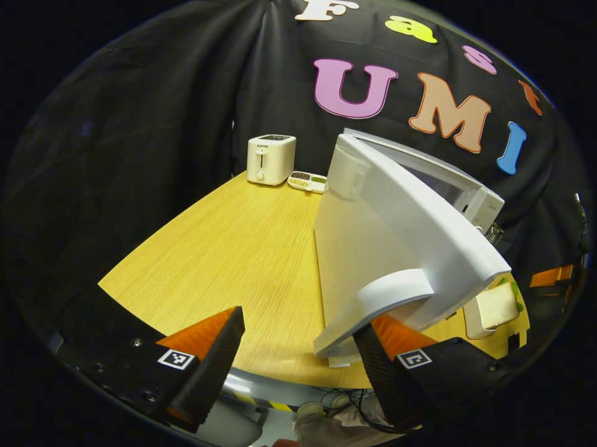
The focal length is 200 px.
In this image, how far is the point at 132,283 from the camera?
0.771ft

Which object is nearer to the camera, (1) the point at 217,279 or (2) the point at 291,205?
(1) the point at 217,279

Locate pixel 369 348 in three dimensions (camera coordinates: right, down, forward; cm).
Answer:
(4.3, 8.4, 9.1)

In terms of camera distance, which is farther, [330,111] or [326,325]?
[330,111]

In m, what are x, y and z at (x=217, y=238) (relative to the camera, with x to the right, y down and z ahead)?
(-0.165, 0.035, 0.381)

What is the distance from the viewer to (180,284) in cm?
26.7

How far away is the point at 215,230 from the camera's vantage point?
15.87 inches

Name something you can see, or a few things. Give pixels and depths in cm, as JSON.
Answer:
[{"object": "open microwave door", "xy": [395, 248], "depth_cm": 13.6}]

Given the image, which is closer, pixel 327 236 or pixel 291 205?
pixel 327 236

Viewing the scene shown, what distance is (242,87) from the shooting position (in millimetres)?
682

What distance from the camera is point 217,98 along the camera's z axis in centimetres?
62.0

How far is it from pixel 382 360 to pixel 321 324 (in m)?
0.210

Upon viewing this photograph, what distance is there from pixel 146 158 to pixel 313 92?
0.677 meters

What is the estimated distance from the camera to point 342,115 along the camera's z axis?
672mm

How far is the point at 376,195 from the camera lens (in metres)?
0.176

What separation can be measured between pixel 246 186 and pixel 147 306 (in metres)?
0.491

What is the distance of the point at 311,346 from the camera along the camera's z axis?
0.737 feet

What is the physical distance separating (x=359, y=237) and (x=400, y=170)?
9.0 cm
